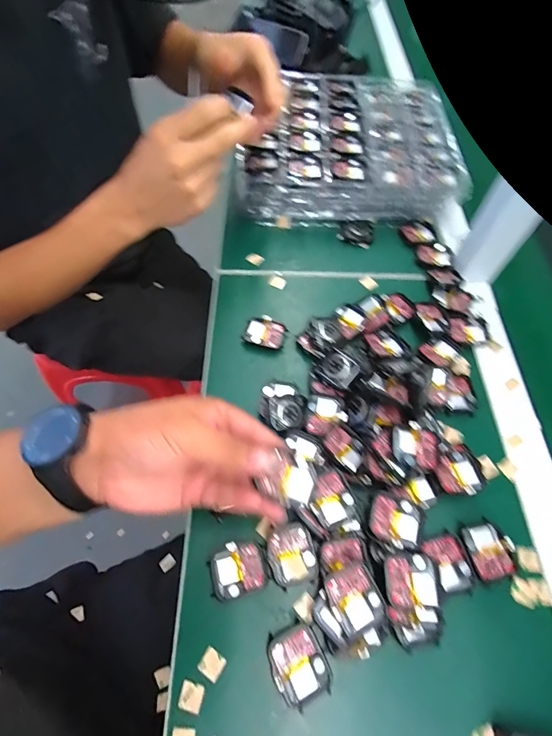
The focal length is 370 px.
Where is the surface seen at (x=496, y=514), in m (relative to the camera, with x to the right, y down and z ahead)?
(0.197, 0.132, 0.330)

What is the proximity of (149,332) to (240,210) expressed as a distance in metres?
0.229

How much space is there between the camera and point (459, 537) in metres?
0.315

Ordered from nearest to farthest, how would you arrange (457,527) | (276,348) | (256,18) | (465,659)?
(465,659), (457,527), (276,348), (256,18)

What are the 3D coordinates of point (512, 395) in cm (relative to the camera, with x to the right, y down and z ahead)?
(24.7, 2.8, 38.4)

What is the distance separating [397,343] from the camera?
40.2 centimetres

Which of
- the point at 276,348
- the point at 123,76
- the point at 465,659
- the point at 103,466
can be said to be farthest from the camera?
the point at 123,76

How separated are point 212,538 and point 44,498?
13.3 cm

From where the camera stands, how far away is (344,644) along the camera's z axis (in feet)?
0.876

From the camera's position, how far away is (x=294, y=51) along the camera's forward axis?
2.243 feet

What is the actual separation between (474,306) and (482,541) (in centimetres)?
26.1

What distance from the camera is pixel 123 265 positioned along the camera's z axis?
2.007 feet

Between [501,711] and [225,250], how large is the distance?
52.4 cm

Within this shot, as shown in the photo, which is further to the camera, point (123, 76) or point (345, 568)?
point (123, 76)

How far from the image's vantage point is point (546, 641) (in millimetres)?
284

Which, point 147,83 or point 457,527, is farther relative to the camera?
point 147,83

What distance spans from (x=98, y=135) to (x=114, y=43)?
0.441ft

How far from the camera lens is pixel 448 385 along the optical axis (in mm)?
372

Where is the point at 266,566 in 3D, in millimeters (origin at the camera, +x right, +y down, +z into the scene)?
(-8, 161, 300)

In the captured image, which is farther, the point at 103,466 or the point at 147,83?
the point at 147,83

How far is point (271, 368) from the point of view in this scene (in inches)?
15.78

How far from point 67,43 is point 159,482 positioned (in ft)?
1.683

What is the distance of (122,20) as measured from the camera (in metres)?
0.485
